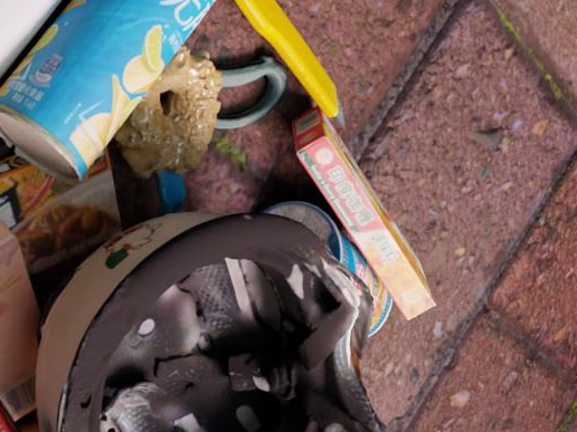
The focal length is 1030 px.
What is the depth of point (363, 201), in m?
0.746
